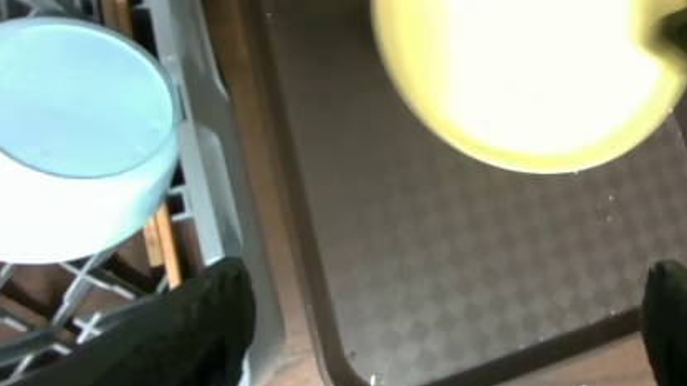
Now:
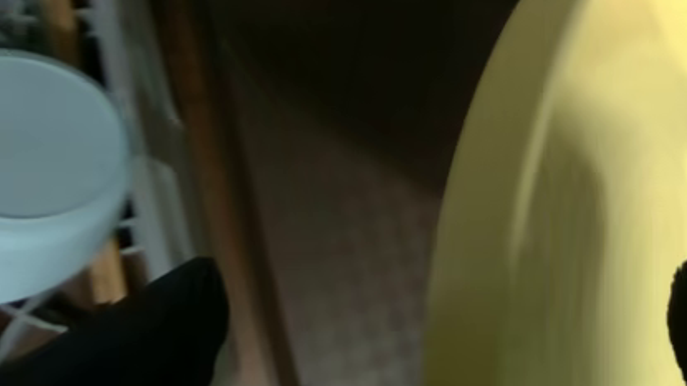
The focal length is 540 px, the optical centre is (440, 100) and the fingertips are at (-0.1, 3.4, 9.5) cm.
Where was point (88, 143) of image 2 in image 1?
[140, 108]
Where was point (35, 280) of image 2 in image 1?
[92, 240]
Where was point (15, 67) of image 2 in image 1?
[71, 35]
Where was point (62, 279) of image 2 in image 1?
[117, 240]
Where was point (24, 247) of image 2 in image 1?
[81, 207]
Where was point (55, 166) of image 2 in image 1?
[109, 130]
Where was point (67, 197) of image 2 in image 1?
[120, 159]
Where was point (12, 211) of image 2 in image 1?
[71, 171]
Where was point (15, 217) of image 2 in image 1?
[74, 177]
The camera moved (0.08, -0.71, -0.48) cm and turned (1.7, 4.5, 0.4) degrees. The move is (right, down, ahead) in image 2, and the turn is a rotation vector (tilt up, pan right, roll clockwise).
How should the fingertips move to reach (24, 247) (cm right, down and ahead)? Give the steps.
In image 1: (81, 207)
Lens distortion: small
With the camera's turn undone = (81, 207) rotated by (-1.7, -4.5, -0.4) degrees = (14, 233)
Shift in y = 233 - 247 = -14 px
Pixels from centre = 233 - 100 = 133 px
Depth = (focal length * move down - pixels from centre * move ahead) / shift = (540 * (-0.71) - 133 * (-0.48)) / (-14) = (-383.4 - (-63.84)) / (-14) = -319.56 / (-14) = 22.8 cm
Right of the camera ≈ -17.9 cm
Down from the camera ≈ 6.3 cm
Offset = (right, down, depth) - fingertips = (-17.9, 6.3, 22.8) - (-0.1, 3.4, 9.5) = (-17.8, 2.9, 13.3) cm
Would the fingertips close on that exact spot? no
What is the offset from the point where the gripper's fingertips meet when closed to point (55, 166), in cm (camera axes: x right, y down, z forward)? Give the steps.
In image 1: (109, 130)
Lens distortion: small
With the camera's turn undone = (109, 130) rotated by (-1.7, -4.5, -0.4) degrees = (47, 151)
Shift in y = 151 - 166 = -15 px
Pixels from centre = 151 - 100 = 51 px
Depth = (focal length * move down - pixels from centre * move ahead) / shift = (540 * (-0.71) - 51 * (-0.48)) / (-15) = (-383.4 - (-24.48)) / (-15) = -358.92 / (-15) = 23.9 cm
Right of the camera ≈ -17.3 cm
Down from the camera ≈ 3.0 cm
Offset = (right, down, depth) - fingertips = (-17.3, 3.0, 23.9) - (-0.1, 3.4, 9.5) = (-17.2, -0.4, 14.4) cm
Would the fingertips close on that exact spot? no
